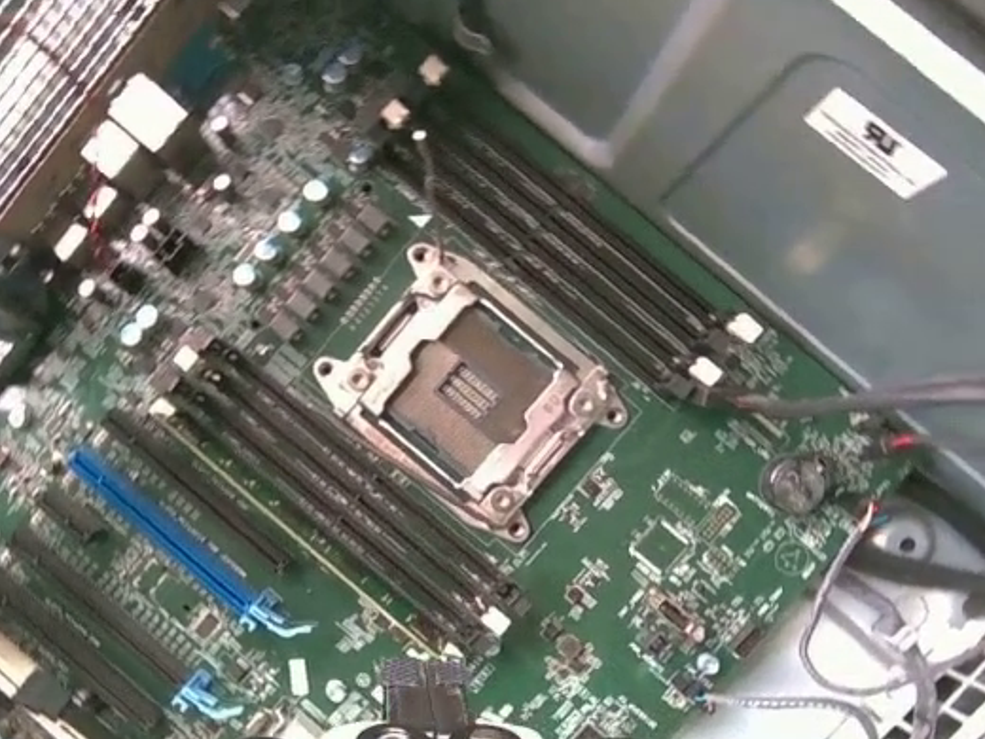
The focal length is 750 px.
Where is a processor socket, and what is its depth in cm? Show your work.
Pixel: (465, 389)
Endpoints: (381, 322), (558, 462)
Size in pixels = sqrt((558 - 381)^2 + (462 - 322)^2) = 226 px
Real size: about 8.4 cm
Distance from the camera = focal length * real size / size in pixels = 750 * 8.4 / 226 = 27.9 cm
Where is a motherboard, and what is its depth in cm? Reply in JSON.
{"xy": [368, 402], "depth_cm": 28.1}
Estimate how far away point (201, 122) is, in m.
0.284
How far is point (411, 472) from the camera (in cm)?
27.7
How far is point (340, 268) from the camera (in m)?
0.279
